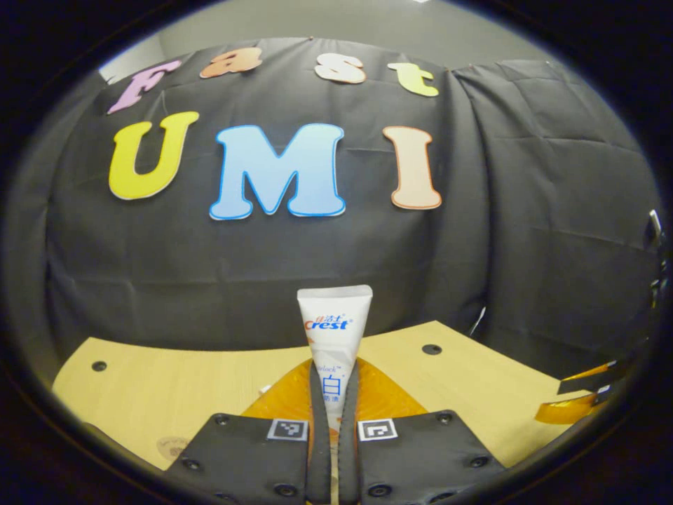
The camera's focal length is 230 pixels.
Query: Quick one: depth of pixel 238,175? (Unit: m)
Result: roughly 0.57 m
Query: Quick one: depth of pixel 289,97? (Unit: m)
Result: roughly 0.59 m
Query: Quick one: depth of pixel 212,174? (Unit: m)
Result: roughly 0.54 m
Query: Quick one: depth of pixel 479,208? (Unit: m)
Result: roughly 0.78 m
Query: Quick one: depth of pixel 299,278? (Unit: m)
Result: roughly 0.66 m
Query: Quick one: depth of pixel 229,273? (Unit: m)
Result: roughly 0.59 m
